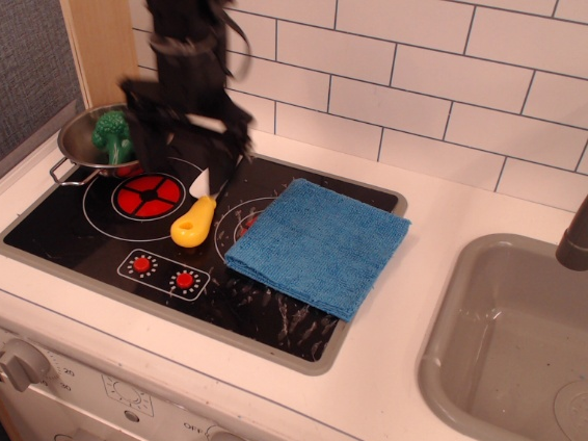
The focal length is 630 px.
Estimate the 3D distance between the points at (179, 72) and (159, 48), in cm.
2.1
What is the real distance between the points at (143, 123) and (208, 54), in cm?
6.9
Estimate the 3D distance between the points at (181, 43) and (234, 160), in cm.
9.5
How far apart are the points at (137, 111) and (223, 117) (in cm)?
6.8
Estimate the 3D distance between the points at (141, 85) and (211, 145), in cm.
6.7
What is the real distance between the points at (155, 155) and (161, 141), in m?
0.01
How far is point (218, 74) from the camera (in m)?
0.43
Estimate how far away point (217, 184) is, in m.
0.44
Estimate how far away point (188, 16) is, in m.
0.37
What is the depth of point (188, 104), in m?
0.41
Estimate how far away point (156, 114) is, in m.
0.44
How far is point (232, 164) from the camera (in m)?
0.45
